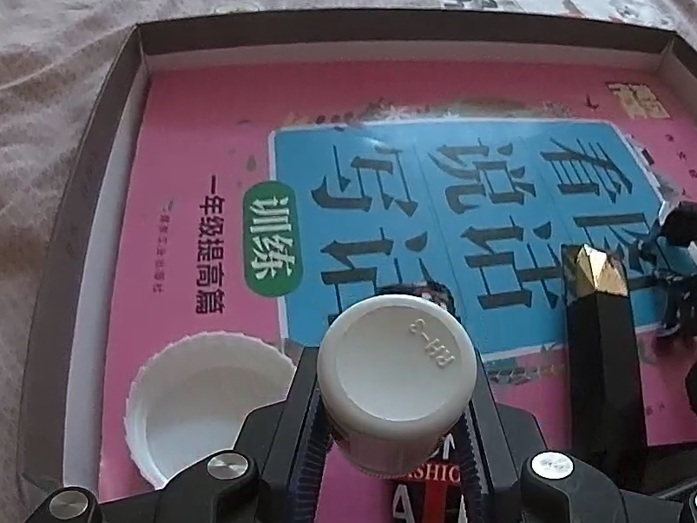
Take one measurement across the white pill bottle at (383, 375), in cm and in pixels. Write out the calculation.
Real span ≈ 2.7 cm
Endpoints: (326, 333), (453, 426)
Span in pixels = sqrt((453 - 326)^2 + (426 - 333)^2) = 157 px
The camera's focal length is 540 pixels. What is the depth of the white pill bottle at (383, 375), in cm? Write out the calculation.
Depth = focal length * real span / span in pixels = 540 * 2.7 / 157 = 9.3 cm
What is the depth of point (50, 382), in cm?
12.0
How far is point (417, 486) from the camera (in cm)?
12.7
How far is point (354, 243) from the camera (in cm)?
18.9
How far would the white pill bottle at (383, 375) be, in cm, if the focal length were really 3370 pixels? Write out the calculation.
Depth = focal length * real span / span in pixels = 3370 * 2.7 / 157 = 58.0 cm
